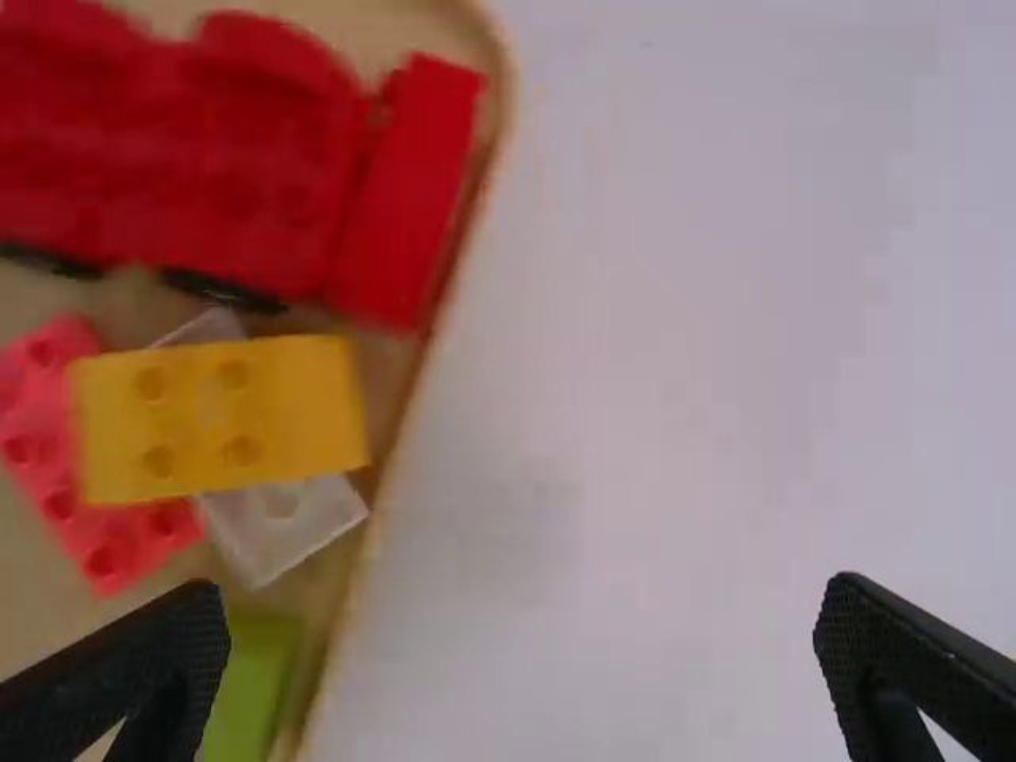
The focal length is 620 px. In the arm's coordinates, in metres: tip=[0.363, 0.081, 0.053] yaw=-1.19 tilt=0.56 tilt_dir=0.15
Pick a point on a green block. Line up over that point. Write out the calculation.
Green block: pixel (246, 685)
Going straight down, the gripper lands at: (482, 531)
Gap right in the picture ≈ -0.055 m
Gap up in the picture ≈ -0.027 m
Picture right, in the arm's axes = (cos(yaw), sin(yaw)) = (cos(-1.19), sin(-1.19)) = (0.372, -0.928)
Picture up, in the arm's axes = (-sin(yaw), cos(yaw)) = (0.928, 0.372)
Move = gap right * picture right + gap up * picture up = -0.055 * (0.372, -0.928) + (-0.027) * (0.928, 0.372) = (-0.046, 0.041) m
New position = tip + move = (0.363, 0.081) + (-0.046, 0.041) = (0.317, 0.122) m
Distance to move = sqrt((-0.046)^2 + 0.041^2) = 0.062 m
Already lined up (within 0.02 m)? 0.062 >= 0.02, so no
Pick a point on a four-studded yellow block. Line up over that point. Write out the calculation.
Four-studded yellow block: pixel (224, 416)
Going straight down, the gripper lands at: (482, 531)
Gap right in the picture ≈ -0.058 m
Gap up in the picture ≈ 0.032 m
Picture right, in the arm's axes = (cos(yaw), sin(yaw)) = (cos(-1.19), sin(-1.19)) = (0.372, -0.928)
Picture up, in the arm's axes = (-sin(yaw), cos(yaw)) = (0.928, 0.372)
Move = gap right * picture right + gap up * picture up = -0.058 * (0.372, -0.928) + 0.032 * (0.928, 0.372) = (0.008, 0.066) m
New position = tip + move = (0.363, 0.081) + (0.008, 0.066) = (0.371, 0.147) m
Distance to move = sqrt(0.008^2 + 0.066^2) = 0.066 m
Already lined up (within 0.02 m)? 0.066 >= 0.02, so no
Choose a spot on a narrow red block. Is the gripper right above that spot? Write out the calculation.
Narrow red block: pixel (408, 181)
Going straight down, the gripper lands at: (482, 531)
Gap right in the picture ≈ -0.021 m
Gap up in the picture ≈ 0.086 m
Picture right, in the arm's axes = (cos(yaw), sin(yaw)) = (cos(-1.19), sin(-1.19)) = (0.372, -0.928)
Picture up, in the arm's axes = (-sin(yaw), cos(yaw)) = (0.928, 0.372)
Move = gap right * picture right + gap up * picture up = -0.021 * (0.372, -0.928) + 0.086 * (0.928, 0.372) = (0.072, 0.051) m
New position = tip + move = (0.363, 0.081) + (0.072, 0.051) = (0.435, 0.132) m
Distance to move = sqrt(0.072^2 + 0.051^2) = 0.088 m
Lined up (within 0.02 m)? 0.088 >= 0.02, so no
